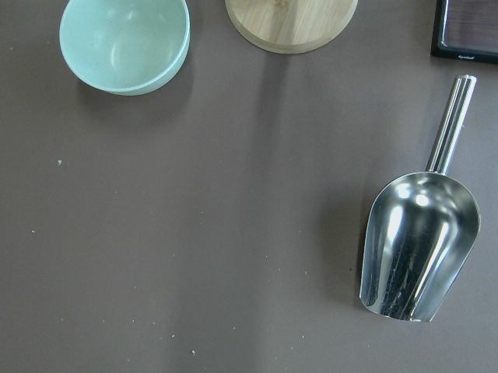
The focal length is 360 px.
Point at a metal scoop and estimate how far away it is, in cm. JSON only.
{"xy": [417, 241], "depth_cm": 34.4}
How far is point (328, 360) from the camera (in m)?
0.360
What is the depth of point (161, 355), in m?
0.374
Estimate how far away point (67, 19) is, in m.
0.368
